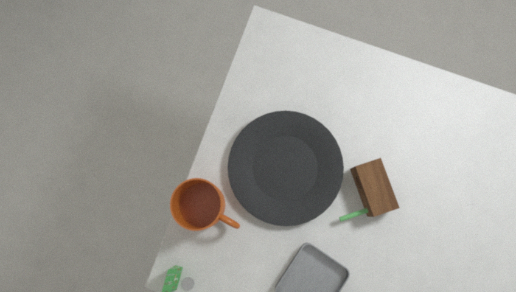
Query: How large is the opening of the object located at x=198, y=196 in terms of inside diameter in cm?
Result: 8.0 cm
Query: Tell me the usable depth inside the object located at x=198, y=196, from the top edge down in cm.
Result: 7.3 cm
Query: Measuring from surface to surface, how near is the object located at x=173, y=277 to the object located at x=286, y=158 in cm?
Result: 15.1 cm
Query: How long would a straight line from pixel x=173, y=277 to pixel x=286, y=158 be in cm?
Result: 28.5 cm
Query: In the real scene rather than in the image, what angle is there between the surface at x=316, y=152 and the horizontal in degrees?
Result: 19°
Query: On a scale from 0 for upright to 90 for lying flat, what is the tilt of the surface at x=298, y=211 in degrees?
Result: 75°
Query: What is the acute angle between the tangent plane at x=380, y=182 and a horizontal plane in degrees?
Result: 0°
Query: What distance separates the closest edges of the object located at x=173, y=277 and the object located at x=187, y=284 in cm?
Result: 0.5 cm
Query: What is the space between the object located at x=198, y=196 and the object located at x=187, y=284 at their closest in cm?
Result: 8.6 cm
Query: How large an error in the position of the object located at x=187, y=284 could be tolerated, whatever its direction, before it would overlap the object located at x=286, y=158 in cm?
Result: 15.3 cm
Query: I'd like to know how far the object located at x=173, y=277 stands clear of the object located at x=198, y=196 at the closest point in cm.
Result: 7.1 cm
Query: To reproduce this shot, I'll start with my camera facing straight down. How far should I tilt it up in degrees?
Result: 8°
